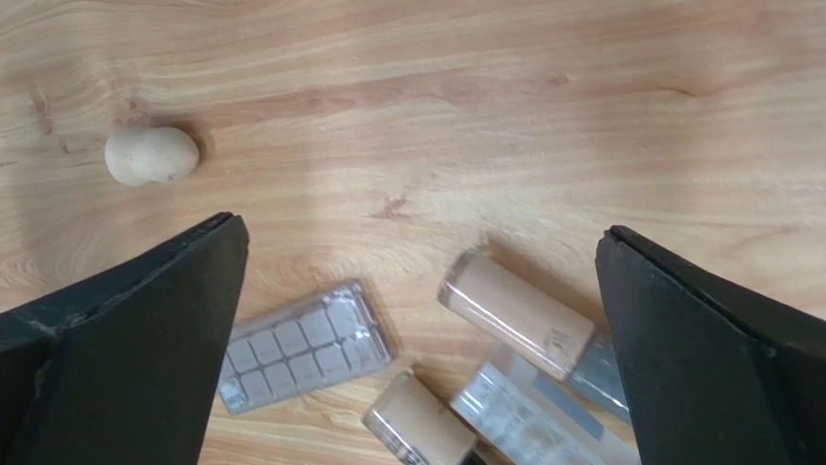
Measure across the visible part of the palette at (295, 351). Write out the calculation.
True size ≈ 5.1 cm
Endpoints: (279, 310), (311, 391)
Size in pixels = √((311 − 279)² + (391 − 310)²) = 87 px
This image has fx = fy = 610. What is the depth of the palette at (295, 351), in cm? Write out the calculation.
Depth = focal length × true size ÷ size in pixels = 610 × 5.1 ÷ 87 = 35.8 cm
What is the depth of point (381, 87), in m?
0.32
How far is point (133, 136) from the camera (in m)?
0.36
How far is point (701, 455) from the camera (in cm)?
9.3
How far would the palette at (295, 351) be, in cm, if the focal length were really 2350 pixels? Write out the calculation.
Depth = focal length × true size ÷ size in pixels = 2350 × 5.1 ÷ 87 = 137.8 cm
